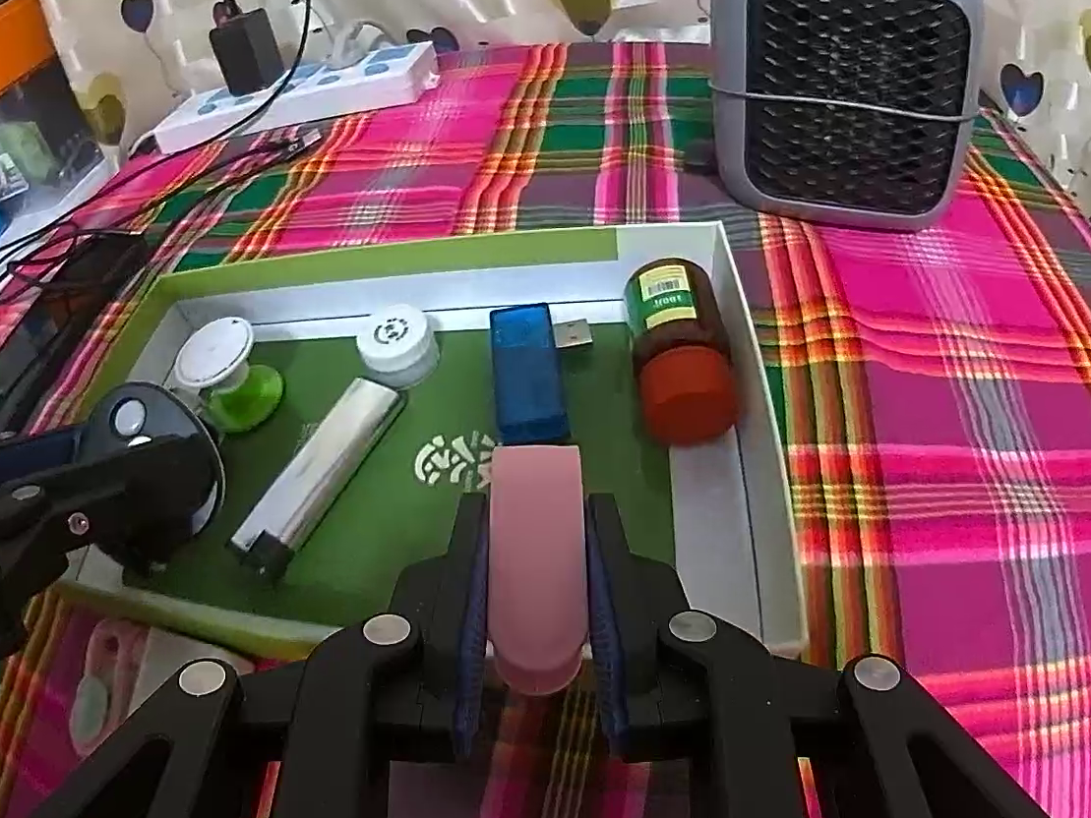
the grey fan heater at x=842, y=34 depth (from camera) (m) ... 0.184
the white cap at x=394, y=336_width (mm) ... 27
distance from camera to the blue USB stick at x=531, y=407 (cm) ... 18.5
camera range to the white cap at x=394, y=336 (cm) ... 20.8
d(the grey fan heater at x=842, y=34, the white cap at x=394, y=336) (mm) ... 204
